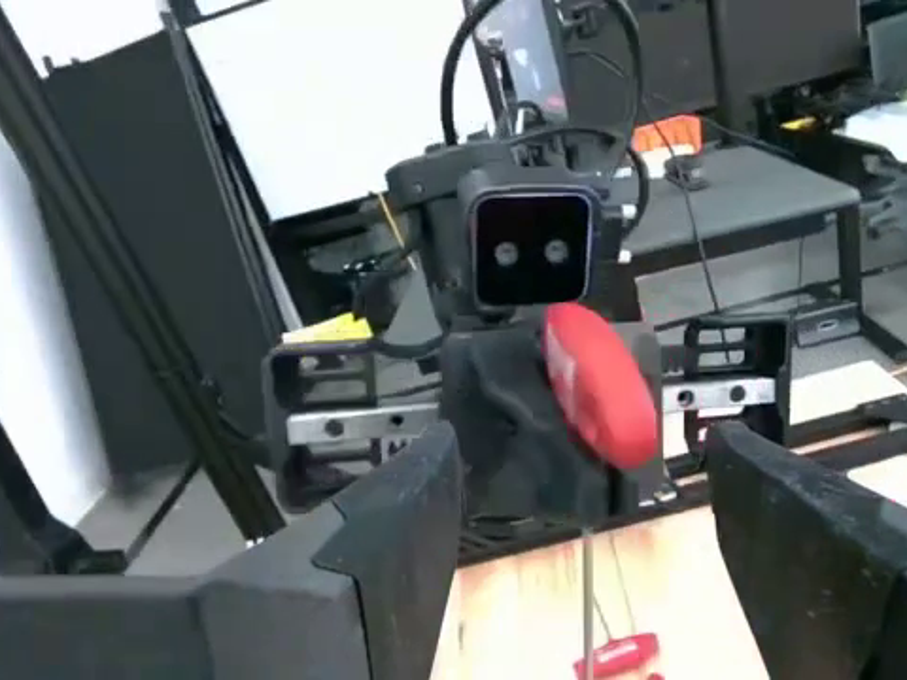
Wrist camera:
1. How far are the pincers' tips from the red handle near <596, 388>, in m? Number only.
0.021
